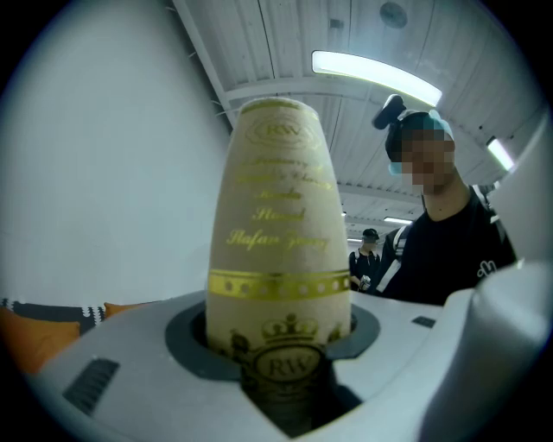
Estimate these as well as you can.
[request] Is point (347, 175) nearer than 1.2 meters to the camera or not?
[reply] No.
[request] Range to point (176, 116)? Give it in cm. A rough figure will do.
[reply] The depth is 81 centimeters.
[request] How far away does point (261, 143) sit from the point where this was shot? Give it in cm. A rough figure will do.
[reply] Point (261, 143) sits about 7 centimeters away.
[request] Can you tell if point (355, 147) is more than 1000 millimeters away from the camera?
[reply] Yes.
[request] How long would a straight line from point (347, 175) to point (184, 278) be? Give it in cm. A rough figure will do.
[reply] Roughly 318 centimeters in a straight line.
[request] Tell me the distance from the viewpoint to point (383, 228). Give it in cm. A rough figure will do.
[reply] Around 378 centimeters.
